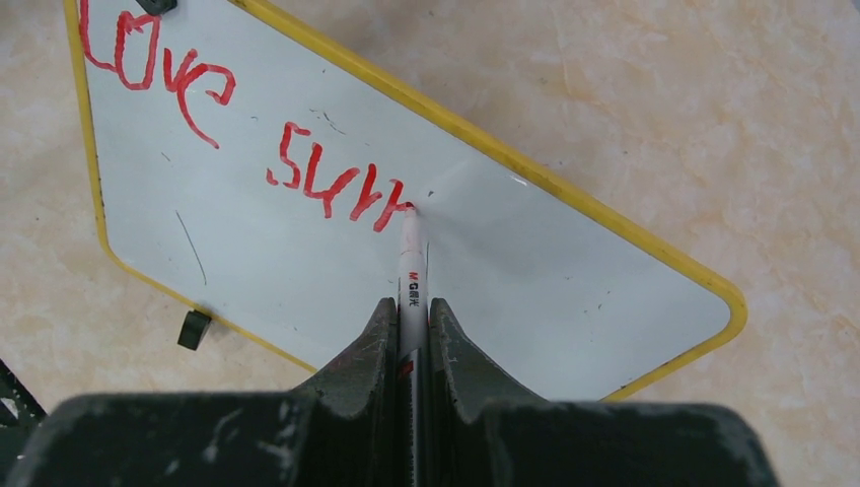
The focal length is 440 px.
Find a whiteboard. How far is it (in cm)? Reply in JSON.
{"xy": [261, 142], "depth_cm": 19.2}
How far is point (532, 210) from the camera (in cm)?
17.5
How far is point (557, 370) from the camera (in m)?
0.235
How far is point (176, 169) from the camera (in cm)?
21.7
